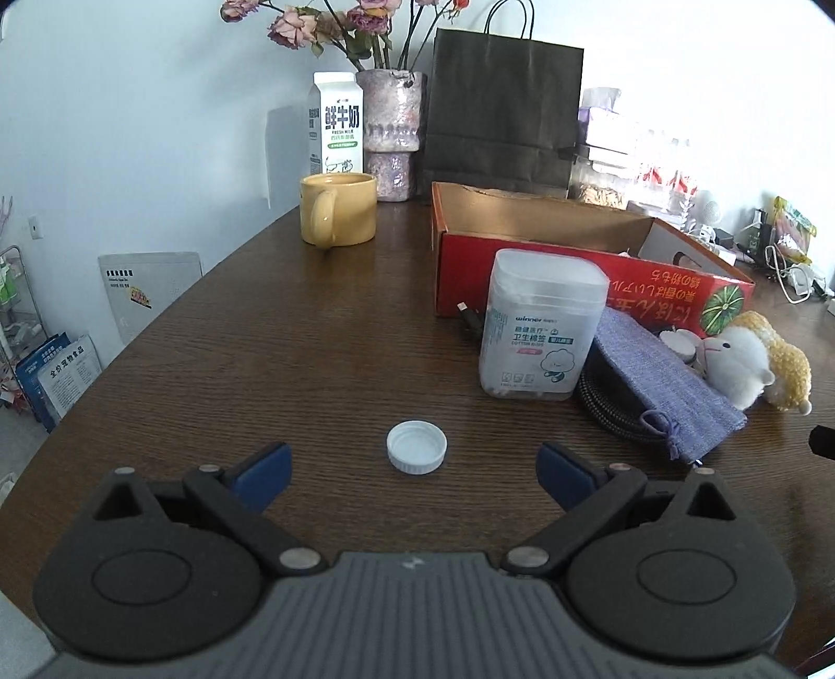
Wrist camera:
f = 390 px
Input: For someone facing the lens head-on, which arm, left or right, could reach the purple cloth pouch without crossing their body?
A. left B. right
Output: A. left
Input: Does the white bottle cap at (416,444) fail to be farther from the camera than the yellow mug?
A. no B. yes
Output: B. yes
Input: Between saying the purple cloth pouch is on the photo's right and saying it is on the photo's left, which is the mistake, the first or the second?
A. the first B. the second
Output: B. the second
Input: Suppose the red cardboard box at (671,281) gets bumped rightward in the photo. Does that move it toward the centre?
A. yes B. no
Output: B. no
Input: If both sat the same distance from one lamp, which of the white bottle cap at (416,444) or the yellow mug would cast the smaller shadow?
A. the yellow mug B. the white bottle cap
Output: B. the white bottle cap
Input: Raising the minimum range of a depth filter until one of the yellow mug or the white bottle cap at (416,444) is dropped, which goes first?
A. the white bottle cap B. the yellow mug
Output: A. the white bottle cap
